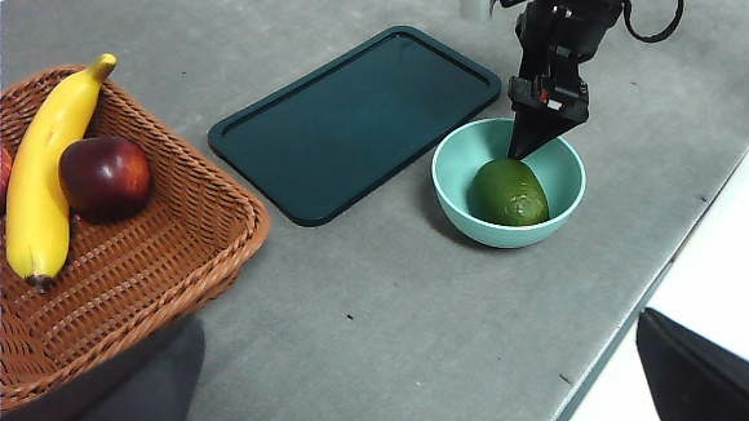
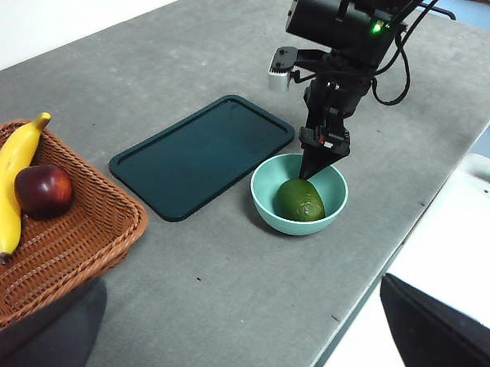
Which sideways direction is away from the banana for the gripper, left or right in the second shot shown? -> right
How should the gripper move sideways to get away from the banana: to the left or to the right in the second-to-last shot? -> right
